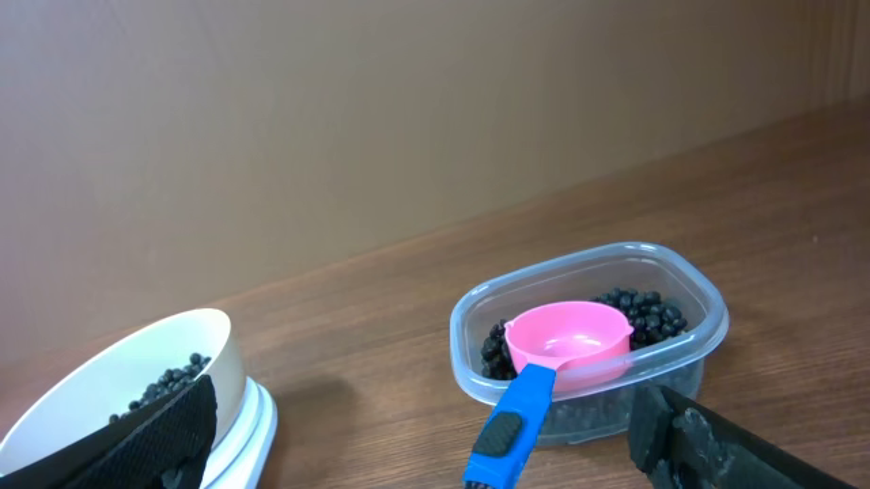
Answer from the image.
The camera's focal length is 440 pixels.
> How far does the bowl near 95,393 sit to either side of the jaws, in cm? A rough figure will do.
left: 29
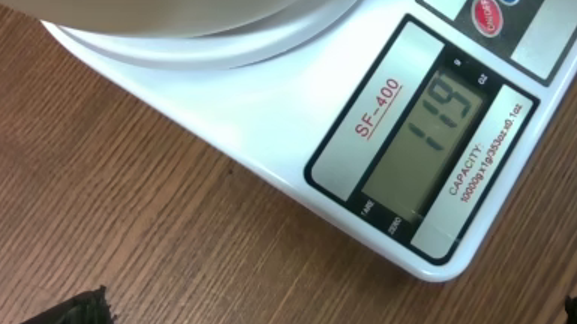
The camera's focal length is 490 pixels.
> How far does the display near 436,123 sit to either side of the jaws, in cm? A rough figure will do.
right: 3
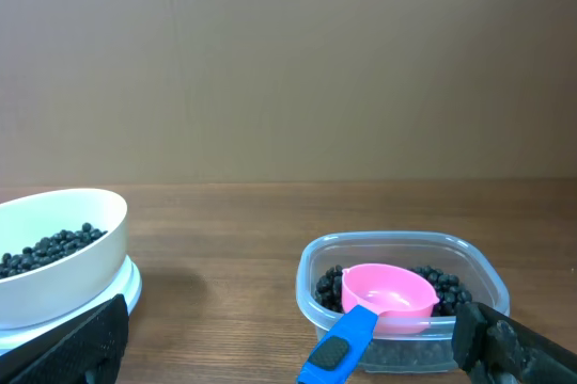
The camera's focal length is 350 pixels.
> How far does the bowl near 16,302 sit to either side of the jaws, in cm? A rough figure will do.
left: 21
